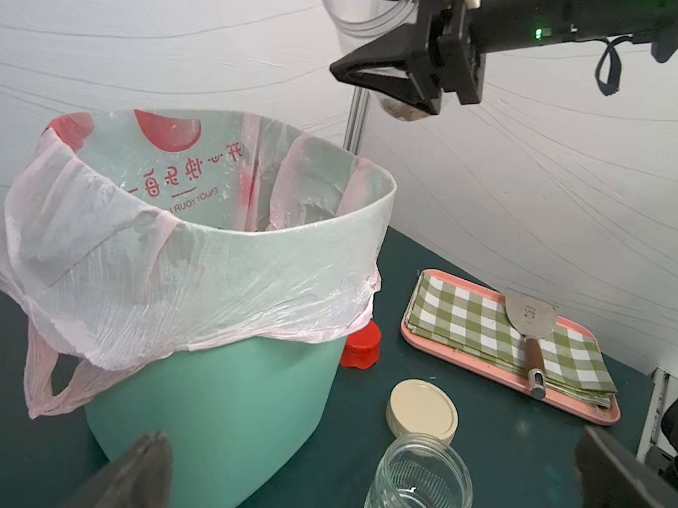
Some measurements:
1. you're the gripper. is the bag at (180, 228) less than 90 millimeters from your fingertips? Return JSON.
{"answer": false}
